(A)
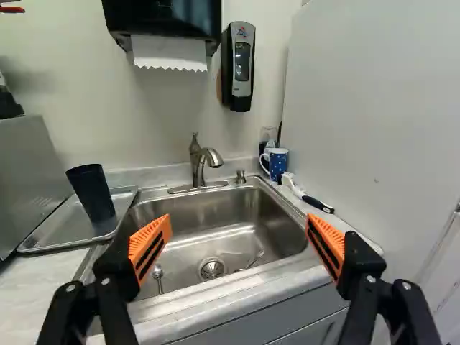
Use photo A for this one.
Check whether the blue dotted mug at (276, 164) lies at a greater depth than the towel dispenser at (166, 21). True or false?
True.

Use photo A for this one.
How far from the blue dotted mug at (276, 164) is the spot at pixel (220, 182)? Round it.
0.27 m.

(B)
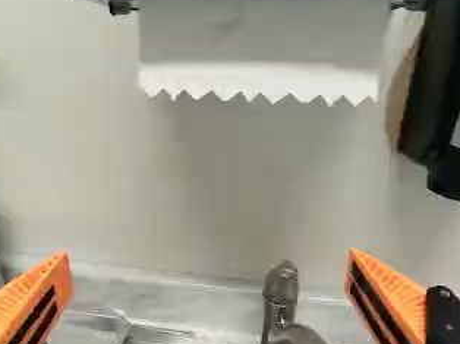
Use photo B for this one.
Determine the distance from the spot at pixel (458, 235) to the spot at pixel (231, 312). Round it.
0.37 m.

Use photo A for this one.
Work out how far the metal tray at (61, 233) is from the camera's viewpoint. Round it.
0.48 m.

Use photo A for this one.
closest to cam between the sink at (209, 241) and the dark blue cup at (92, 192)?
The dark blue cup.

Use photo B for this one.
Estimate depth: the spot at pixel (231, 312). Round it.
0.60 m.

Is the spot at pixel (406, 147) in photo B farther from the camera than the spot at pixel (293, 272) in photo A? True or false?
True.

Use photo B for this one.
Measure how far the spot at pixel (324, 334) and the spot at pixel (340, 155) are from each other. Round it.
0.30 m.

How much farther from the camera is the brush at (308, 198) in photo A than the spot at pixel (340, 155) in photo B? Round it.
0.13 m.

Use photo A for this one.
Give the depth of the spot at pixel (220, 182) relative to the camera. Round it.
0.80 m.

